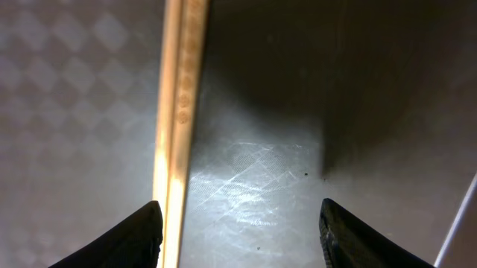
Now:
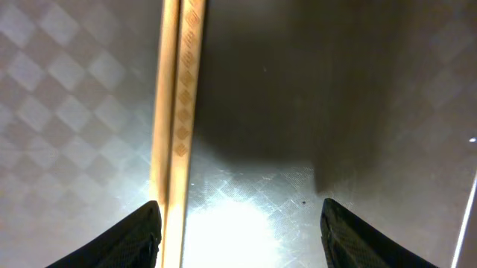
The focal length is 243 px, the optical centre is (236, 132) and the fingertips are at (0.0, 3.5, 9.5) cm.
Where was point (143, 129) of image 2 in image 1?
[147, 93]
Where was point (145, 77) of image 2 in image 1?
[149, 40]
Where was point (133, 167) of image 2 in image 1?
[137, 130]
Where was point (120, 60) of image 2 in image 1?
[123, 24]
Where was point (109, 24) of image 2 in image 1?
out of view
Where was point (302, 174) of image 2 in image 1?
[302, 147]
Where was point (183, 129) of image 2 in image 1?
[185, 97]
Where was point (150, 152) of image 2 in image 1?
[155, 117]
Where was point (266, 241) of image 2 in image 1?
[261, 210]
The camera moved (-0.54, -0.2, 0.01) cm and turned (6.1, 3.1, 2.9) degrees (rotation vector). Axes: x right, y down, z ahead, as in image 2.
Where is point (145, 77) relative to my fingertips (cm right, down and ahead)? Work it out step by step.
Same point in image 1: (149, 40)
Lens distortion: small
Corrected for the turn = (149, 40) rotated by (-6.1, -3.1, -2.9) degrees = (133, 72)
Shift in x = 133 - 145 = -12 px
Pixels from centre = 133 - 236 = -103 px
Depth = (focal length * move right - pixels from centre * move ahead) / shift = (243 * (-0.54) - (-103) * 0.01) / (-12) = (-131.22 - (-1.03)) / (-12) = -130.19 / (-12) = 10.8 cm
Right of the camera = (x - centre x) * depth / focal length = (145 - 236) * 10.8 / 243 = -4.0 cm
Down from the camera = (y - centre y) * depth / focal length = (77 - 132) * 10.8 / 243 = -2.4 cm
Offset = (right, down, depth) - fingertips = (-4.0, -2.4, 10.8) - (0.0, 3.5, 9.5) = (-4.0, -5.9, 1.3) cm
Between the fingers? no
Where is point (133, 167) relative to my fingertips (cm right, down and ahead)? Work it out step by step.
Same point in image 1: (137, 130)
Lens distortion: small, but the parallax is too slight for a reliable depth
Estimated depth: about 10.9 cm
Right of the camera = (x - centre x) * depth / focal length = (133 - 236) * 10.9 / 243 = -4.6 cm
Down from the camera = (y - centre y) * depth / focal length = (167 - 132) * 10.9 / 243 = 1.6 cm
Offset = (right, down, depth) - fingertips = (-4.6, 1.6, 10.9) - (0.0, 3.5, 9.5) = (-4.6, -1.9, 1.4) cm
Between the fingers? no
